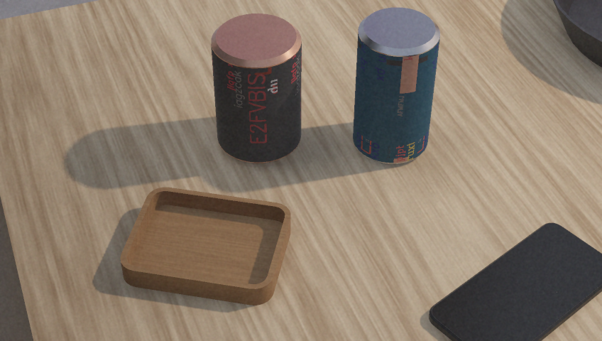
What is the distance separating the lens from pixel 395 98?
824 mm

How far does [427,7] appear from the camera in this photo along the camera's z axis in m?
1.056

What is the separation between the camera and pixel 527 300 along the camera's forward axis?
75.5 centimetres

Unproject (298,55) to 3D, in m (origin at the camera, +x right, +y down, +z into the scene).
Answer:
(-0.002, -0.093, 0.824)

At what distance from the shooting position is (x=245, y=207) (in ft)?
2.688

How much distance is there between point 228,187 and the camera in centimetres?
85.5

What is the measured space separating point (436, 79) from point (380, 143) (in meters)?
0.139

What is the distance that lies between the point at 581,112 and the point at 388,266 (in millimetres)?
268

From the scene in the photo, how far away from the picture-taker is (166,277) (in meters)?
0.759

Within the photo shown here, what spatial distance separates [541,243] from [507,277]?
48mm

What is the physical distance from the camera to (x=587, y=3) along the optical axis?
1056 millimetres

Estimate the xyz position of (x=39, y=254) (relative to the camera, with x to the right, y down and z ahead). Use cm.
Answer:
(-20.6, 6.6, 79.8)

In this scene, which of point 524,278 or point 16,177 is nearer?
point 524,278

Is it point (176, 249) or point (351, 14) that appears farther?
point (351, 14)

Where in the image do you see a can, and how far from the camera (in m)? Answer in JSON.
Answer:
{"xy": [395, 84], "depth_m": 0.814}

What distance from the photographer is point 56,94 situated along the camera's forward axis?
0.947m
